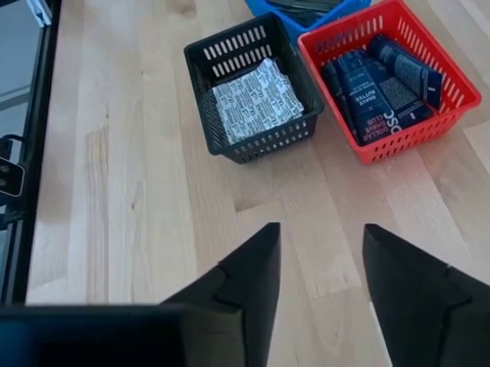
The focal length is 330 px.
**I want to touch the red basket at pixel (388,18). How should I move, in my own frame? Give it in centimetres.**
Right by 8.7 cm, up by 9.6 cm and forward by 28.7 cm.

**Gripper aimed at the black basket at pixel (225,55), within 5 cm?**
No.

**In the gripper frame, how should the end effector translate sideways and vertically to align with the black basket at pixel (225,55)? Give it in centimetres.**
Left by 9.2 cm and up by 6.0 cm.

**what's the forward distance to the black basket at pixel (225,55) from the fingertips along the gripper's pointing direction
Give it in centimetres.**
~31.6 cm.

